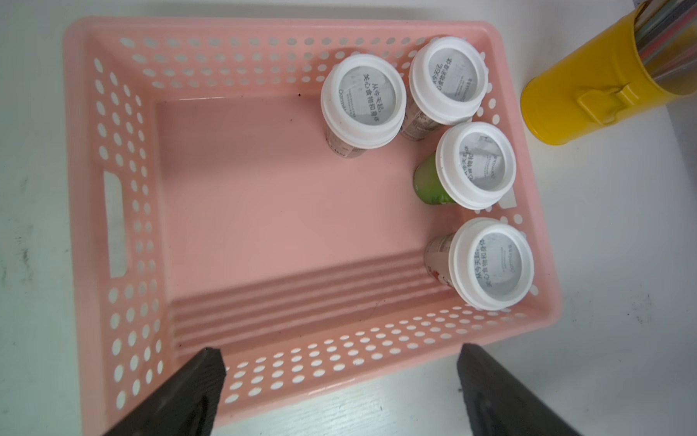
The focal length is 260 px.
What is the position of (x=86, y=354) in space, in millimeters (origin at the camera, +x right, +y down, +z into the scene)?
(-150, 73, 147)

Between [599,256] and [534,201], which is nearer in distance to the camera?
[534,201]

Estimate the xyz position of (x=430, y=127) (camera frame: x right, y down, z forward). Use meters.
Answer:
(0.081, -0.084, 0.258)

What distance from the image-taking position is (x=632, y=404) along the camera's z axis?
327mm

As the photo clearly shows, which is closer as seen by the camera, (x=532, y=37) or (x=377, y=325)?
(x=377, y=325)

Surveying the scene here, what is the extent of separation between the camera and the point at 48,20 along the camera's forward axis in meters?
0.23

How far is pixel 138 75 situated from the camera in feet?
0.69

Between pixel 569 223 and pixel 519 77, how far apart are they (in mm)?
188

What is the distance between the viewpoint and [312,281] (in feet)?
0.84

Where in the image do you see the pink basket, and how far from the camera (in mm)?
[107,102], 179 mm

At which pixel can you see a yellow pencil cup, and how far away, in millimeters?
(602,81), 260 millimeters

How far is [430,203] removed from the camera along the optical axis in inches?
11.36

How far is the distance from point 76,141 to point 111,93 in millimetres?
50

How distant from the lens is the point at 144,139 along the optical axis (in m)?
0.22

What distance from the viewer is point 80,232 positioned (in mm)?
152

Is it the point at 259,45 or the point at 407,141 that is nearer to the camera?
the point at 259,45

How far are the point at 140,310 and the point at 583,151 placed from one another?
516mm

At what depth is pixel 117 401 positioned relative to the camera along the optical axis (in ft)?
0.51

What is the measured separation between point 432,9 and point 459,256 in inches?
11.65
